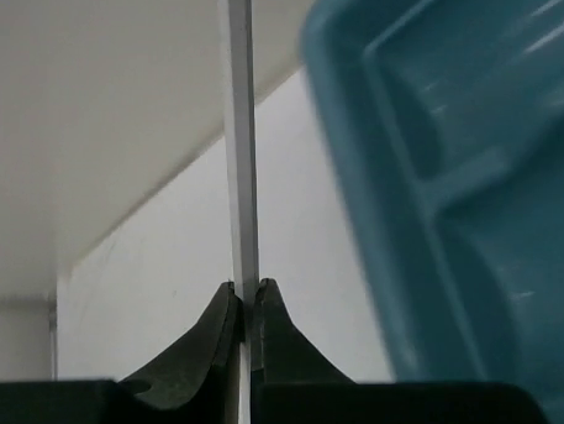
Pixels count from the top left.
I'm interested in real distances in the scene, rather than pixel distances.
Point [137, 199] and point [75, 268] sit about 9.0 in from each other.
The distance from the camera to point [404, 296] is 9.1 in.
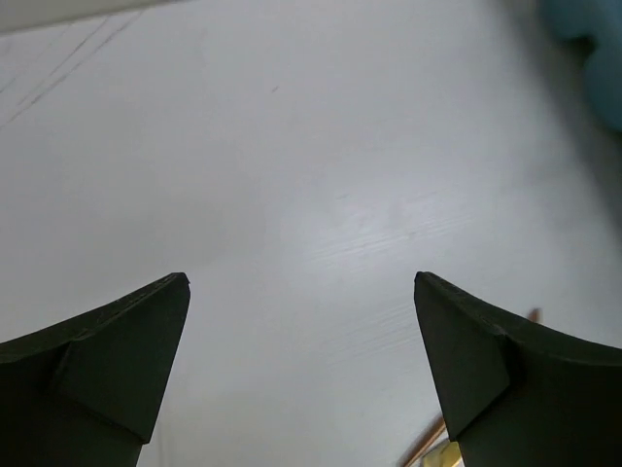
Point [61, 244] and point [515, 414] sit about 15.9 in from each other.
The distance from the camera to point [61, 244] is 14.3 in.
